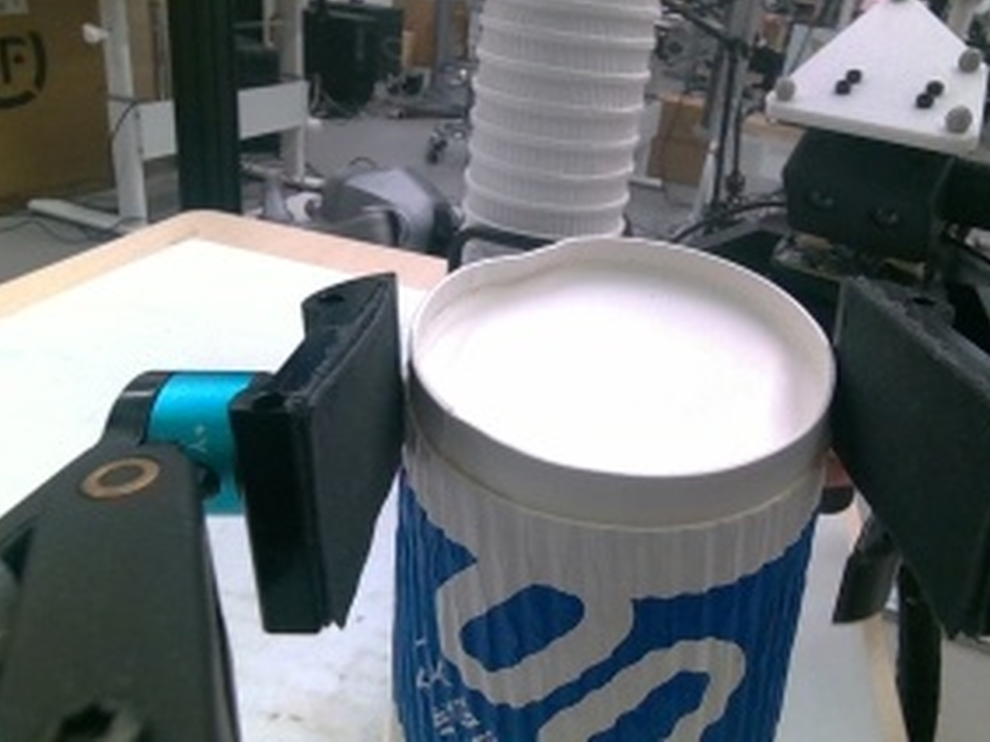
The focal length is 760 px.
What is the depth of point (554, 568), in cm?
8.1
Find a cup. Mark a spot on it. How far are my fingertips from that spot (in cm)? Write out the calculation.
Where the fingertips would meet: at (614, 371), depth ≈ 11.4 cm
Cup: at (613, 600), depth ≈ 8.1 cm
Forward = object depth − fingertip depth = 8.1 − 11.4 = -3.3 cm
Right of the fingertips ≈ -0.3 cm
Down from the fingertips ≈ 2.2 cm
Total distance = √(forward² + right² + down²) = √((-3.3)² + (-0.3)² + 2.2²) = 4.0 cm
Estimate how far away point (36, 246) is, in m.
2.01
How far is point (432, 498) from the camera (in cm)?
8.9
